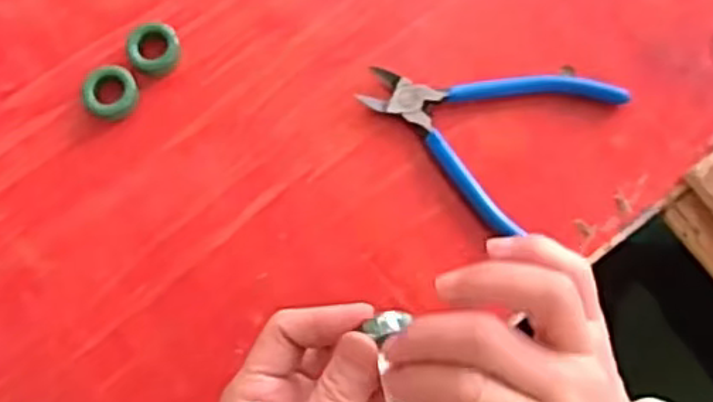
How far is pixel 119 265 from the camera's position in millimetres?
479

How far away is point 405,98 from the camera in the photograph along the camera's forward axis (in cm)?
49.2

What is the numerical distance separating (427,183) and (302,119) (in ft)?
0.274

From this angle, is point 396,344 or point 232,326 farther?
point 232,326

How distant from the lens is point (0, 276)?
0.477 m

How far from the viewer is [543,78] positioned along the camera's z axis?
495 millimetres

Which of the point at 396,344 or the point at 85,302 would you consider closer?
the point at 396,344

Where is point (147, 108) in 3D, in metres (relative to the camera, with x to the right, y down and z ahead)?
(-0.123, -0.055, 0.497)

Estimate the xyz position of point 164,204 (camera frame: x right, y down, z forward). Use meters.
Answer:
(-0.110, 0.002, 0.486)

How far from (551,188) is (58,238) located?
0.928ft

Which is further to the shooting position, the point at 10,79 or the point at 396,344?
the point at 10,79

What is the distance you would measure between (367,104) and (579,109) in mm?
126

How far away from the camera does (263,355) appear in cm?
37.9

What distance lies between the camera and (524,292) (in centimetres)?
32.3

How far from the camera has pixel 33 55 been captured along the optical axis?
0.513 m

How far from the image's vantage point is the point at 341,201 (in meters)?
0.487

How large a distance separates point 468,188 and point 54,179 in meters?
0.240

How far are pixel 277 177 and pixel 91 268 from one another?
11.7cm

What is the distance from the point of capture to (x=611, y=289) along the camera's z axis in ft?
2.338

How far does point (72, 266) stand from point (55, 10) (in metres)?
0.162

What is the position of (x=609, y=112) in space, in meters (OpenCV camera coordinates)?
(0.149, -0.052, 0.496)
